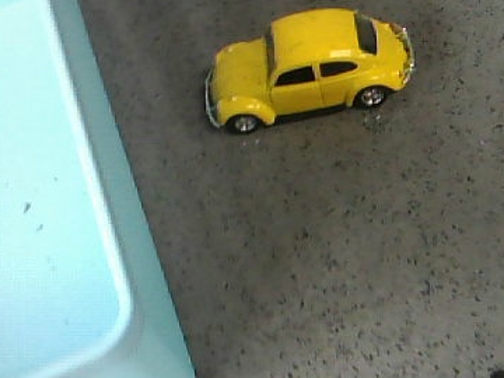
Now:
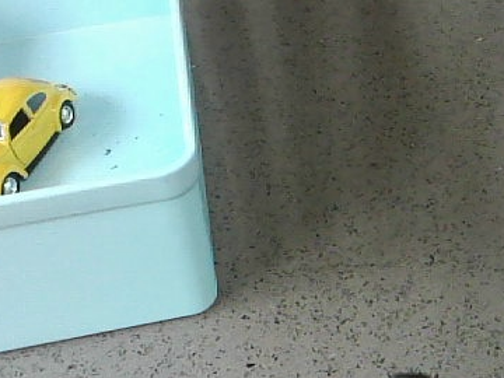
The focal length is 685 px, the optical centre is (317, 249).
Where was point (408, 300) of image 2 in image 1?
[411, 347]
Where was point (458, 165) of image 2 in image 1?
[435, 149]
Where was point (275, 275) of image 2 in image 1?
[256, 341]
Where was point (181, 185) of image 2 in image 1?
[126, 350]
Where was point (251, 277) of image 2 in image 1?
[230, 350]
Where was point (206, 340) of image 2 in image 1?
out of view
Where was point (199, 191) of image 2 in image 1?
[151, 340]
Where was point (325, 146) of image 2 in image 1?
[276, 149]
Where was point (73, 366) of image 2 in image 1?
out of view
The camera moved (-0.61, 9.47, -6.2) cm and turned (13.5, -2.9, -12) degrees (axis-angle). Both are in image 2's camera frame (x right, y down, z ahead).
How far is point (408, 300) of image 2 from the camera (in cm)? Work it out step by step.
Match in image 1: (411, 347)
Lens distortion: small
Without the rotation = (411, 347) rotated by (-13.5, 2.9, 12) degrees = (412, 544)
Disparity in y = 544 - 300 = 244 px
Pixels from centre = 544 - 249 = 295 px
Depth = (focal length × move down - pixels from centre × move ahead) / disparity = (685 × 9.47 - 295 × (-6.2)) / 244 = (6486.95 - (-1829)) / 244 = 8315.95 / 244 = 34.1 cm
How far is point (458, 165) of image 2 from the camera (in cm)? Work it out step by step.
Match in image 1: (435, 149)
Lens distortion: small
Without the rotation = (435, 149) rotated by (-13.5, 2.9, 12) degrees = (472, 341)
Disparity in y = 341 - 165 = 176 px
Pixels from centre = 341 - 249 = 92 px
Depth = (focal length × move down - pixels from centre × move ahead) / disparity = (685 × 9.47 - 92 × (-6.2)) / 176 = (6486.95 - (-570.4)) / 176 = 7057.35 / 176 = 40.1 cm
